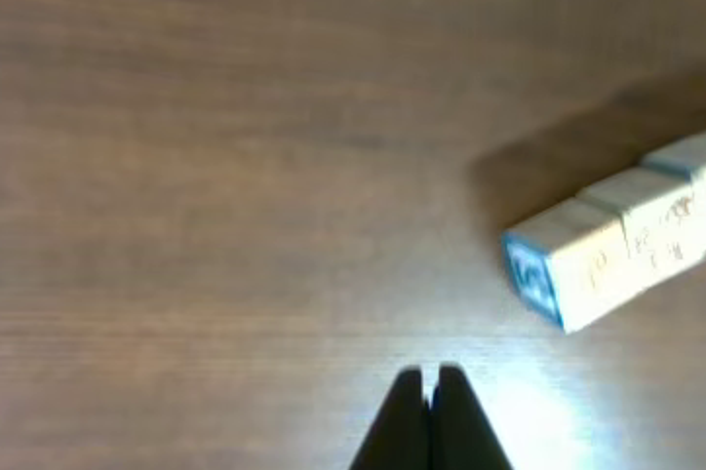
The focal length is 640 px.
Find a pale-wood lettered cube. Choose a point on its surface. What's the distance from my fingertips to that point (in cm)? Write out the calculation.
Where the fingertips would meet: pixel (431, 399), depth: about 9.5 cm
Pale-wood lettered cube: pixel (566, 254), depth: about 19.7 cm
Ahead = object depth - fingertip depth = 19.7 - 9.5 = 10.2 cm
Right of the fingertips: about 4.1 cm
Down from the fingertips: about -0.9 cm
Straight-line distance = sqrt(ahead^2 + right^2 + down^2) = sqrt(10.2^2 + 4.1^2 + (-0.9)^2) = 11.0 cm
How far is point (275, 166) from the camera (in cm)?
18.3
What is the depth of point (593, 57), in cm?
21.9
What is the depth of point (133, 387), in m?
0.178
